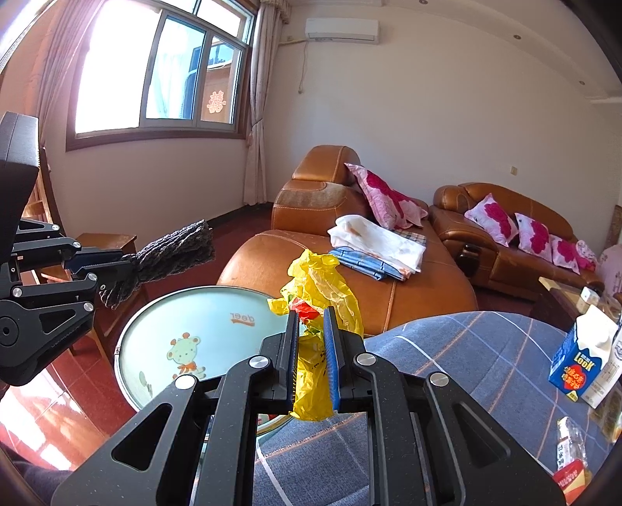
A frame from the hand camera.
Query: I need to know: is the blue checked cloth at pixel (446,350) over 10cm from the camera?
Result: Yes
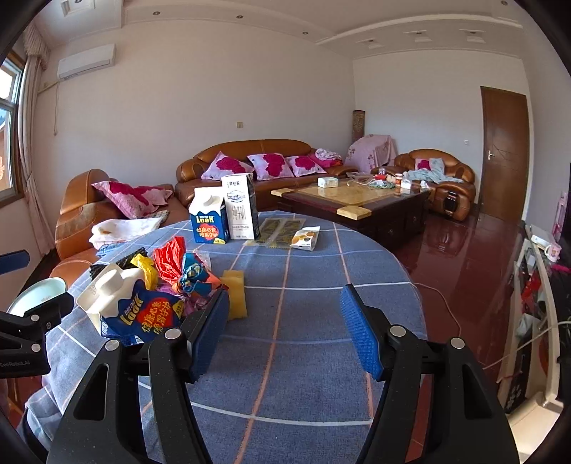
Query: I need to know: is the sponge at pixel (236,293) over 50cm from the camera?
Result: No
